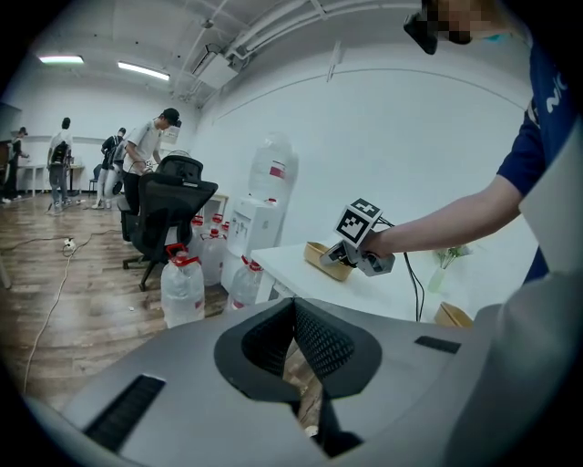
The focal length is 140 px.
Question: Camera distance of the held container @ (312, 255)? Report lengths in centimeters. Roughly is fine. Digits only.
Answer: 42

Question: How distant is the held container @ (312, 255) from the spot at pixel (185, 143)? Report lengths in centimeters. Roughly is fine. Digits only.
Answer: 524

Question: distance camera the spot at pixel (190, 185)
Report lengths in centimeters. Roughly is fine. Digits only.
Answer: 70

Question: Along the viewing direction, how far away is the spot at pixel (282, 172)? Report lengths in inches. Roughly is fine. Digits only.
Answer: 40

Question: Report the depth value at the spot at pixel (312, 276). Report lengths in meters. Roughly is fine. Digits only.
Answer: 0.37

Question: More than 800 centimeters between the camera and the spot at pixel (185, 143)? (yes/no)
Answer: No.

